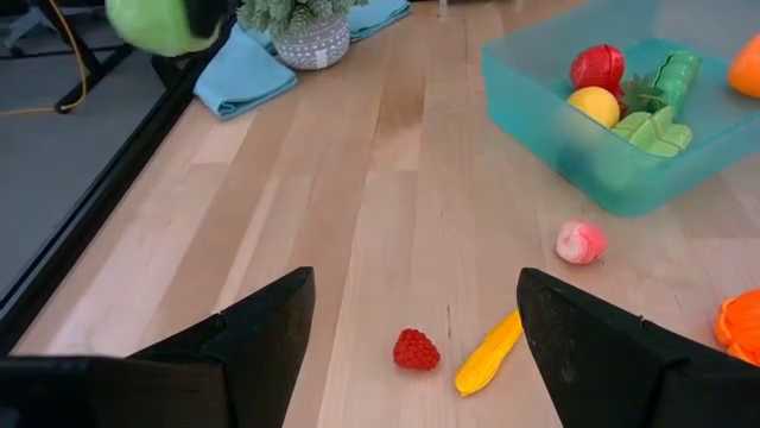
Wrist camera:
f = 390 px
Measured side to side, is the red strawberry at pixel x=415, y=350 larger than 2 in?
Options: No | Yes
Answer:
No
